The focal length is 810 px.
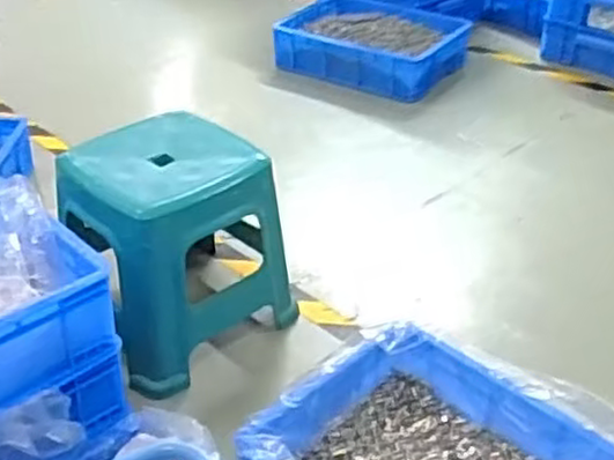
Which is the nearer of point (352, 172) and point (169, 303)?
point (169, 303)

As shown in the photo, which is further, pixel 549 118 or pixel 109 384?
pixel 549 118

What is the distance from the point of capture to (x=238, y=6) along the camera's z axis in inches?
104.32

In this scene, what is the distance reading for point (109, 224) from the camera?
1.027 m

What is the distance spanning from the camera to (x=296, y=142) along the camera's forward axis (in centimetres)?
176.5

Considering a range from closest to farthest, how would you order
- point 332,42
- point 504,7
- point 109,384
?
point 109,384 < point 332,42 < point 504,7

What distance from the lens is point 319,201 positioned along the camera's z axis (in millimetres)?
1503

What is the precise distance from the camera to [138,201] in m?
1.015

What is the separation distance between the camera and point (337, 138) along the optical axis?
1.818 metres

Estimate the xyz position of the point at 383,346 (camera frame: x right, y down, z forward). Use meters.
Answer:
(0.098, 0.149, 1.041)

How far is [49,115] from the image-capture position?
2.645 meters

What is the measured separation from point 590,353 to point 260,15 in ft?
5.721

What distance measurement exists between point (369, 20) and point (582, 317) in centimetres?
105.8

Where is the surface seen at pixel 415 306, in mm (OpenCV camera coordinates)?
(172, 122, 1288)

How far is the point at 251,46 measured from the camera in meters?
2.699

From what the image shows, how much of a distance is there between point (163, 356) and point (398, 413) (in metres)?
0.323

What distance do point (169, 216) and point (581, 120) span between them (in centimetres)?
108.7

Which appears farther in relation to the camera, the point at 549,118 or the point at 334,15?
the point at 334,15

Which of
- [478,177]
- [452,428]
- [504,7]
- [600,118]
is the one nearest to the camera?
[452,428]

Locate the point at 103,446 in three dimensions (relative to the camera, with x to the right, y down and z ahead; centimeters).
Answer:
(-23.0, 24.5, 90.1)

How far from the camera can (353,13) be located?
2.109 m

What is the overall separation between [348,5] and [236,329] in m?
1.193

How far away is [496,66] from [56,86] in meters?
1.409
